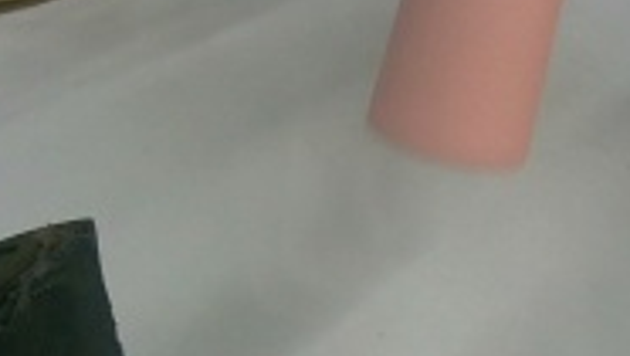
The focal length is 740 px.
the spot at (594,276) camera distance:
8.3 inches
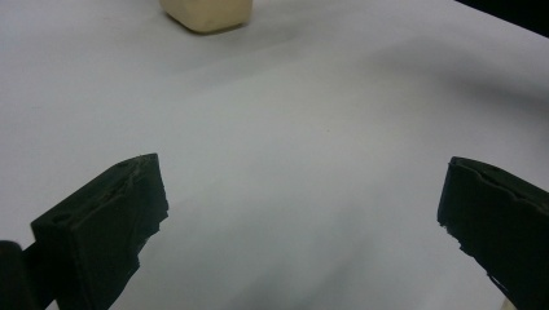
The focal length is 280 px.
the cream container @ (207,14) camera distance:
10.8 inches
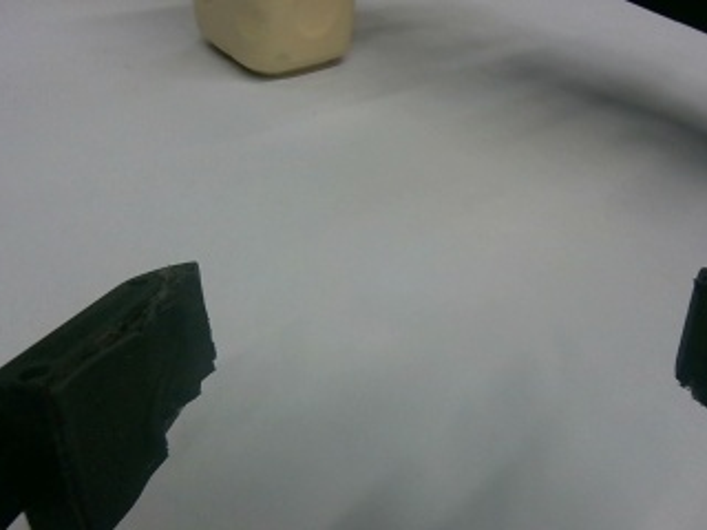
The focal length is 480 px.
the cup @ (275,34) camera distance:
11.1 inches
